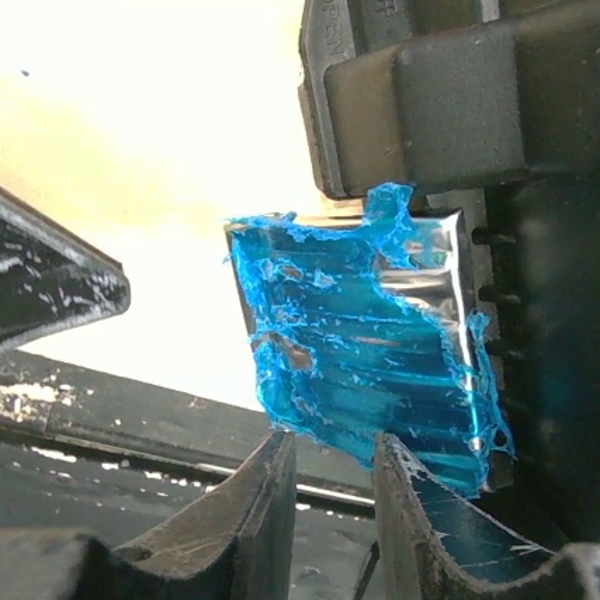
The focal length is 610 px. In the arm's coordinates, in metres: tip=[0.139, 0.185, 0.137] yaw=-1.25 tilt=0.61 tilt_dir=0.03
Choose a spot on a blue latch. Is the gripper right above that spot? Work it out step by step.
Blue latch: at (356, 336)
Spot straight below the gripper: (324, 425)
Gap right in the image ≈ 0.006 m
Gap up in the image ≈ 0.028 m
Image right, in the arm's axes = (cos(yaw), sin(yaw)) = (cos(-1.25), sin(-1.25)) = (0.315, -0.949)
Image up, in the arm's axes = (-sin(yaw), cos(yaw)) = (0.949, 0.315)
Move = gap right * image right + gap up * image up = 0.006 * (0.315, -0.949) + 0.028 * (0.949, 0.315) = (0.028, 0.003) m
New position = tip + move = (0.139, 0.185) + (0.028, 0.003) = (0.167, 0.188) m
Length of the move = sqrt(0.028^2 + 0.003^2) = 0.028 m
Lined up (within 0.02 m)? 0.028 >= 0.02, so no
